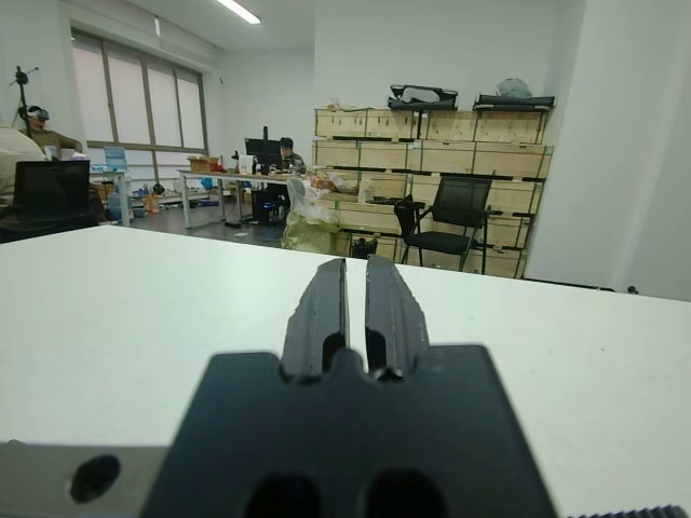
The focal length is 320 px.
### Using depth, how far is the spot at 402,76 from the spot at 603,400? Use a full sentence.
The 3D distance between the spot at 402,76 and the spot at 603,400 comes to 10.7 feet.

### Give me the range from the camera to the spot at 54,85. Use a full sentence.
The z-distance from the camera to the spot at 54,85 is 9.9 feet.

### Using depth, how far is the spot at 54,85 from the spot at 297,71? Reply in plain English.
Straight-line distance, the spot at 54,85 to the spot at 297,71: 8.9 feet.

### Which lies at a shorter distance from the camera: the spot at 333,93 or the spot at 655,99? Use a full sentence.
Of the spot at 333,93 and the spot at 655,99, the lower depth value goes to the spot at 655,99.

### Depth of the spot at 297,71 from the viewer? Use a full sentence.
The depth at the spot at 297,71 is 14.4 feet.

